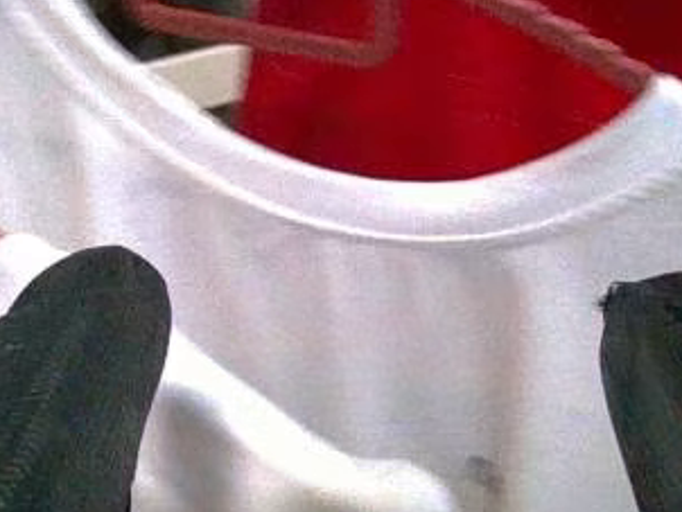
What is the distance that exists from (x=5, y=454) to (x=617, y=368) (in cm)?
6.7

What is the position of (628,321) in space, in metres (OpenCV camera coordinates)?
(0.030, 0.007, 0.098)

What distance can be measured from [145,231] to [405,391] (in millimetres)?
96

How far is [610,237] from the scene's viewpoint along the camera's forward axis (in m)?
0.237

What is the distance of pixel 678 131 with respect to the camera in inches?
8.52

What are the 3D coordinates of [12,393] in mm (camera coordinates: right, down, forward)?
(-26, 11, 70)

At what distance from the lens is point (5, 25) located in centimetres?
26.4

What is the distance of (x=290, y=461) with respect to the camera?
164 mm

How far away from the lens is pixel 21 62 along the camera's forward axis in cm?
26.9

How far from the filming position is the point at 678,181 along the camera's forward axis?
0.222 metres

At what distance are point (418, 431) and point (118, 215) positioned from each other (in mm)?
120

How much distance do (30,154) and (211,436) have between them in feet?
0.506

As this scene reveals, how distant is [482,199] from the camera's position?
243 millimetres

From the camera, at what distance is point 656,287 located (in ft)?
0.310

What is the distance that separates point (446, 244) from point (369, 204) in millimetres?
24

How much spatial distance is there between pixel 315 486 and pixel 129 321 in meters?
0.083

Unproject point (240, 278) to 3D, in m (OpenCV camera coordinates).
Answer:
(-0.032, 0.007, 0.287)

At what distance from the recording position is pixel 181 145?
0.265m
